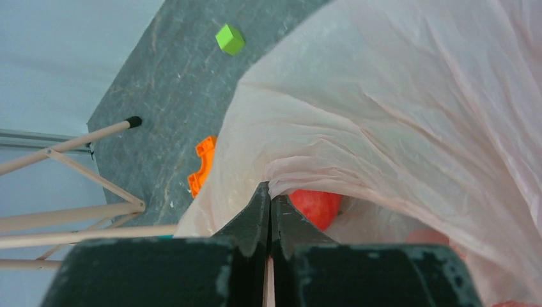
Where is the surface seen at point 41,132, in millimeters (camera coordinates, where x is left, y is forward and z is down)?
(513, 601, -48)

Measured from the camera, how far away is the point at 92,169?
60.0cm

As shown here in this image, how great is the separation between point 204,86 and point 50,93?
0.36 m

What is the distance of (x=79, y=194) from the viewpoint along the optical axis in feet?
1.99

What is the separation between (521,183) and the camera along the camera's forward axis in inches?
7.09

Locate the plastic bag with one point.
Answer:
(409,115)

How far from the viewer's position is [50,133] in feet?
2.01

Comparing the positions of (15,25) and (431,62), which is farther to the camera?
(15,25)

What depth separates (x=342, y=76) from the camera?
207 millimetres

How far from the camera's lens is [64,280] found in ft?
0.10

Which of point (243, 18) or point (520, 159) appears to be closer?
point (520, 159)

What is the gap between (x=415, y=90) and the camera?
0.21m

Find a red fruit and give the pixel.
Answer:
(317,206)

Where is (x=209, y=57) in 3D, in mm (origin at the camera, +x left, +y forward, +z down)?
(97, 408, -143)

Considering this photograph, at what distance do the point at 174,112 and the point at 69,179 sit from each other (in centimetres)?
35.9

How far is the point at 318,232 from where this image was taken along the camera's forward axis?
84 mm

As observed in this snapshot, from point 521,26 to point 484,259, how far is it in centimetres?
16.1

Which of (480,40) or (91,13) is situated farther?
(91,13)

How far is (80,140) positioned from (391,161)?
0.43 m
